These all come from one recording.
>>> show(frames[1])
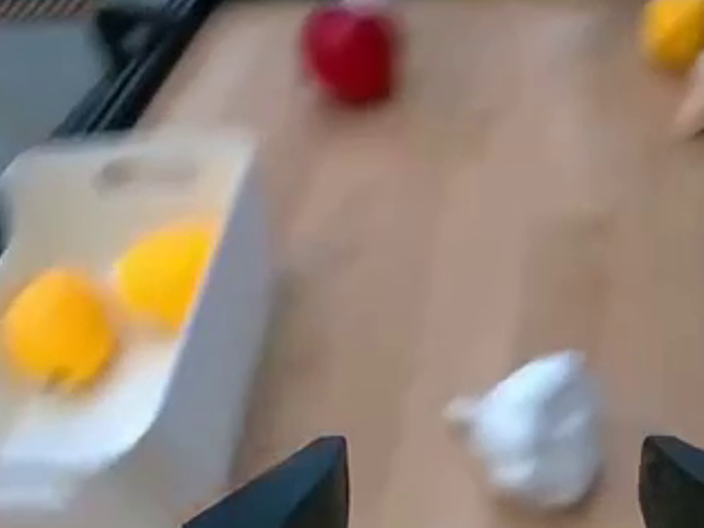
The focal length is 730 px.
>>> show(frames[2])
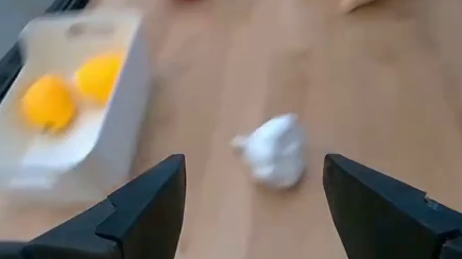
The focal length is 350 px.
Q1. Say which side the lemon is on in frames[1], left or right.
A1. left

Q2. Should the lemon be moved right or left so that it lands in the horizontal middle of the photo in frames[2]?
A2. right

